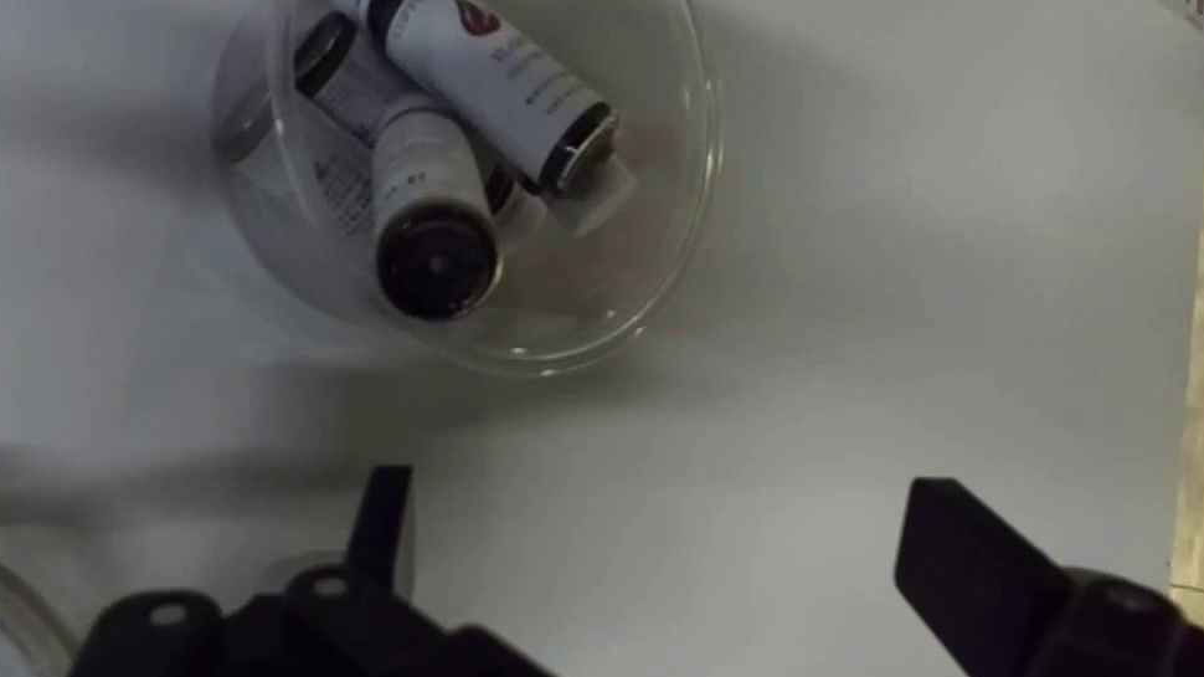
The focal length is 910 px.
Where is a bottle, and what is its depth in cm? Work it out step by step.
Location: (446, 39)
Opposite edges: (441, 96), (506, 21)
Apparent size = √((506 − 441)² + (96 − 21)²) = 99 px
Real size ≈ 2.3 cm
Depth = focal length × real size ÷ apparent size = 910 × 2.3 ÷ 99 = 21.1 cm
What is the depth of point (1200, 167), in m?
0.602
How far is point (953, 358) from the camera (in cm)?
44.0
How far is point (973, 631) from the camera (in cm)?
13.6
